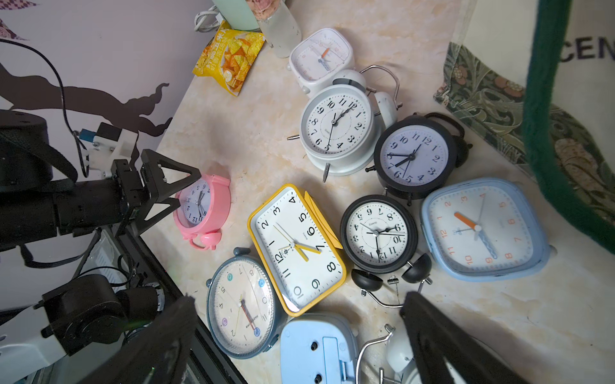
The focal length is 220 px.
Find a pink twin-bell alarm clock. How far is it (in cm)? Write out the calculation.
Position in the image: (201, 215)
Opposite edges: (197, 248), (205, 174)
Size in the image = √((205 - 197)² + (248 - 174)²) = 74 px
True size ≈ 13.8 cm
Depth = focal length × true size / size in the image = 220 × 13.8 / 74 = 41.0 cm
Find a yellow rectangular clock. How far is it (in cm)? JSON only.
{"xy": [295, 240], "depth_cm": 30.2}
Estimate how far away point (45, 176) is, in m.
0.22
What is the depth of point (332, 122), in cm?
29.8
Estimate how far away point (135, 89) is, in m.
0.52
